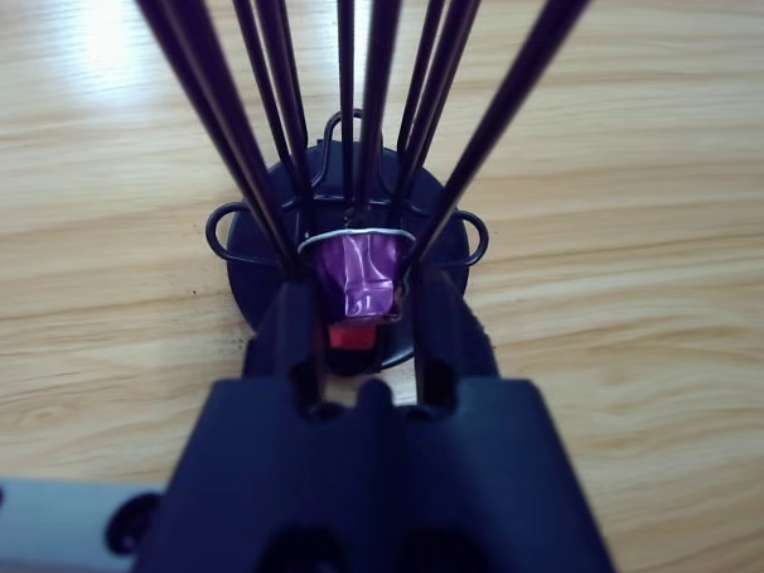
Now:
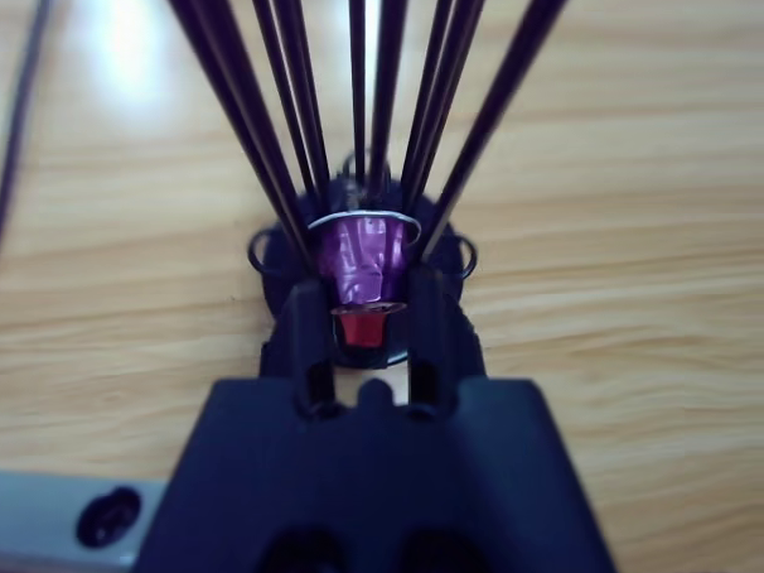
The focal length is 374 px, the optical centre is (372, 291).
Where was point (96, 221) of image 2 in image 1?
[30, 202]
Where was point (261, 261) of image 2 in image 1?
[225, 246]
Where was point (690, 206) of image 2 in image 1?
[716, 181]
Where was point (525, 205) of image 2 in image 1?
[535, 179]
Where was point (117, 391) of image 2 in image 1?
[54, 406]
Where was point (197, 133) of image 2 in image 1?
[152, 98]
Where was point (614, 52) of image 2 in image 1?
[626, 13]
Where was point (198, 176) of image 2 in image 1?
[153, 147]
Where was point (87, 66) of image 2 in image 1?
[28, 26]
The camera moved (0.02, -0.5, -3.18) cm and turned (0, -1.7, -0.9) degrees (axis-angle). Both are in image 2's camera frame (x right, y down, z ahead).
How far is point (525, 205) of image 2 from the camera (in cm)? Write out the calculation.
Same point in image 1: (535, 179)
Lens distortion: small
Without the rotation = (535, 179) rotated by (0, 1.7, 0.9) degrees = (550, 180)
Disparity in x = 550 − 525 = 25 px
Pixels from centre = 550 − 372 = 178 px
Depth = (focal length × move right − pixels from centre × move ahead) / disparity = (374 × 0.02 − 178 × (-3.18)) / 25 = (7.48 − (-566.04)) / 25 = 573.52 / 25 = 22.9 cm
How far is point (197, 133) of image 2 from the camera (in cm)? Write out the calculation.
Same point in image 1: (152, 98)
Lens distortion: small
Without the rotation = (152, 98) rotated by (0, 1.7, 0.9) degrees = (170, 98)
Disparity in y = 98 − 133 = -35 px
Pixels from centre = 98 − 291 = -193 px
Depth = (focal length × move down − pixels from centre × move ahead) / disparity = (374 × (-0.5) − (-193) × (-3.18)) / (-35) = (-187 − 613.74) / (-35) = -800.74 / (-35) = 22.9 cm
